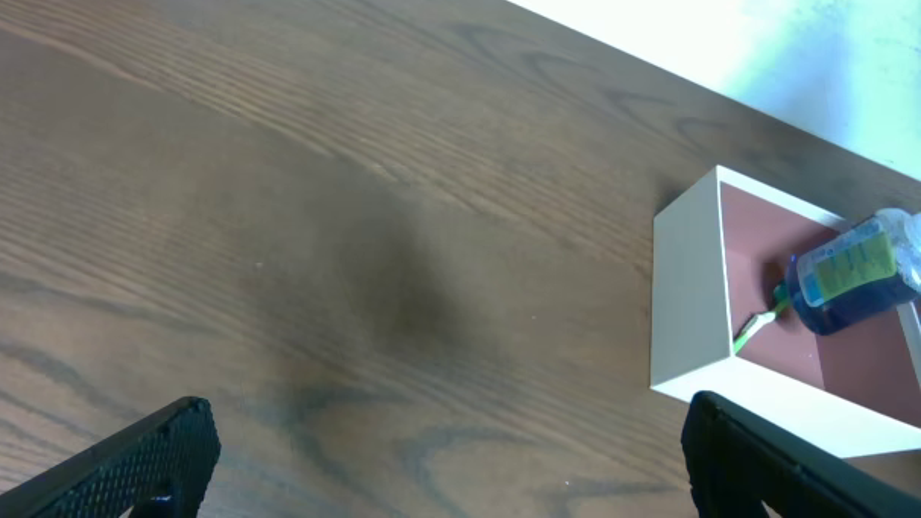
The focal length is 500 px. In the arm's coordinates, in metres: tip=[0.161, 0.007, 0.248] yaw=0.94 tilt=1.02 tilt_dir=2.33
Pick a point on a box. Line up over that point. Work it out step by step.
Box: pixel (684, 300)
Spot straight below the gripper: (318, 501)
Gap right in the picture ≈ 0.288 m
Gap up in the picture ≈ 0.161 m
Picture right, in the arm's axes = (cos(yaw), sin(yaw)) = (cos(0.94), sin(0.94)) = (0.590, 0.808)
Picture up, in the arm's axes = (-sin(yaw), cos(yaw)) = (-0.808, 0.590)
Move = gap right × picture right + gap up × picture up = 0.288 × (0.590, 0.808) + 0.161 × (-0.808, 0.590) = (0.040, 0.328) m
New position = tip + move = (0.161, 0.007) + (0.040, 0.328) = (0.201, 0.335) m
Length of the move = √(0.040² + 0.328²) = 0.330 m
Lined up before the move (within 0.02 m)? 0.330 ≥ 0.02, so no
